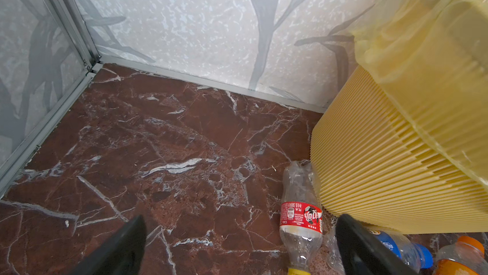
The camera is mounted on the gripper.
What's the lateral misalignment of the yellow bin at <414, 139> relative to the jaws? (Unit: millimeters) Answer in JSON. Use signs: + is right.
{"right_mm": 166}
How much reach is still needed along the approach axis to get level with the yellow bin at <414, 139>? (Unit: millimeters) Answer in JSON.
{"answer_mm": 92}
